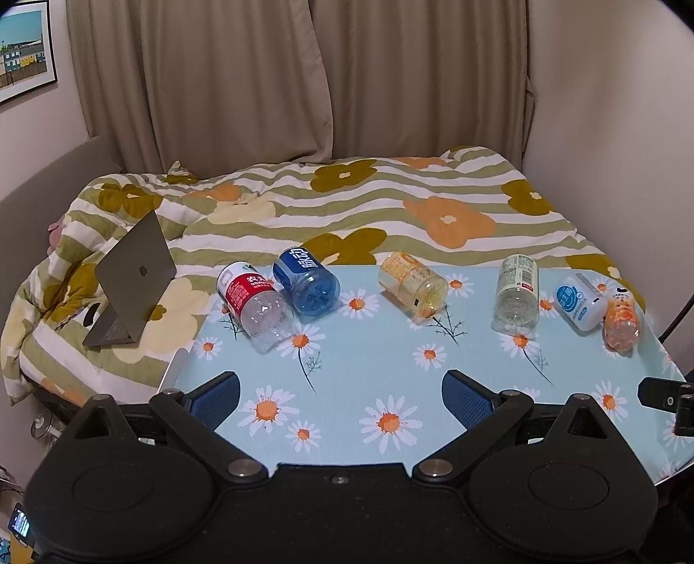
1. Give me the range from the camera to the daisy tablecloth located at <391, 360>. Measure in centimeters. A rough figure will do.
Around 37 cm.
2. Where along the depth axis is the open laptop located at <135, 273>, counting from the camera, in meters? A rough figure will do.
Looks like 0.66 m.
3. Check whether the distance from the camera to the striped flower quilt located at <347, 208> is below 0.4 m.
No.
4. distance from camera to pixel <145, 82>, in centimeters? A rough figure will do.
108 cm or so.
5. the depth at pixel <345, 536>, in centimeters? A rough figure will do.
Maybe 4 cm.
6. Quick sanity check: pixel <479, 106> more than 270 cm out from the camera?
No.
